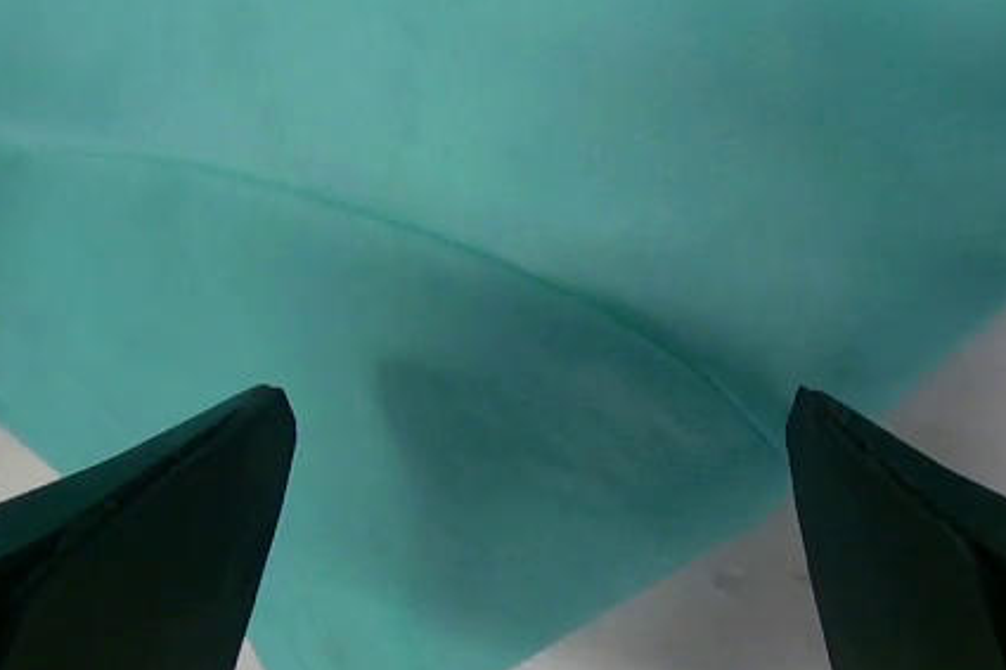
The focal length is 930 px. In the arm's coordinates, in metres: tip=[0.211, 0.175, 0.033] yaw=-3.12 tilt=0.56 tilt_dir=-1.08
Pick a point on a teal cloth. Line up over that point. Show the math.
Teal cloth: pixel (543, 95)
Where the gripper would land: (580, 351)
Error right in the image ≈ -0.007 m
Error up in the image ≈ 0.047 m
Image right, in the arm's axes = (cos(yaw), sin(yaw)) = (cos(-3.12), sin(-3.12)) = (-1.000, -0.022)
Image up, in the arm's axes = (-sin(yaw), cos(yaw)) = (0.022, -1.000)
Move = error right · image right + error up · image up = -0.007 · (-1.000, -0.022) + 0.047 · (0.022, -1.000) = (0.008, -0.047) m
Goal = tip + move = (0.211, 0.175) + (0.008, -0.047) = (0.219, 0.128) m
Length of the move = √(0.008² + (-0.047)²) = 0.048 m
Lined up already (within 0.02 m)? 0.048 ≥ 0.02, so no
